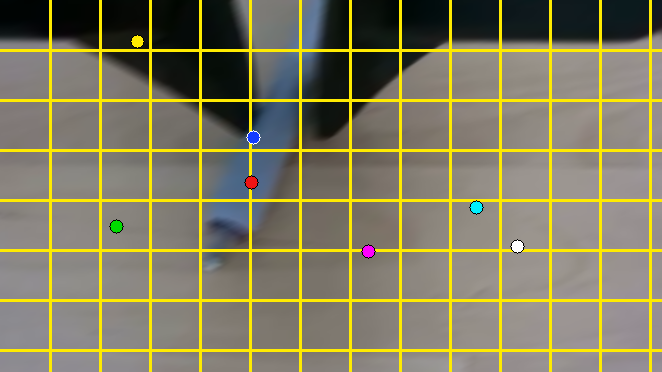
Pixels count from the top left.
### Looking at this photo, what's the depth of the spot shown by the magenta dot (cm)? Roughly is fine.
approx. 8 centimetres

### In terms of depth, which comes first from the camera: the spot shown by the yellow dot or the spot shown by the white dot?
the spot shown by the yellow dot

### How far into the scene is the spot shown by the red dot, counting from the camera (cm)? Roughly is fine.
approx. 9 centimetres

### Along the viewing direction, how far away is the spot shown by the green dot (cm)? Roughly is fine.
approx. 9 centimetres

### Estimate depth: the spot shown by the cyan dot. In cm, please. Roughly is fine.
approx. 9 centimetres

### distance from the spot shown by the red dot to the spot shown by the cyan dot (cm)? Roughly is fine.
approx. 5 centimetres

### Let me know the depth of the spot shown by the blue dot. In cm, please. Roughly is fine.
approx. 9 centimetres

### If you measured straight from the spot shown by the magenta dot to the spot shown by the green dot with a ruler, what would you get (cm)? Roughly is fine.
approx. 6 centimetres

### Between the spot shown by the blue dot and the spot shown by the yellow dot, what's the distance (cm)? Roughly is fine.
approx. 4 centimetres

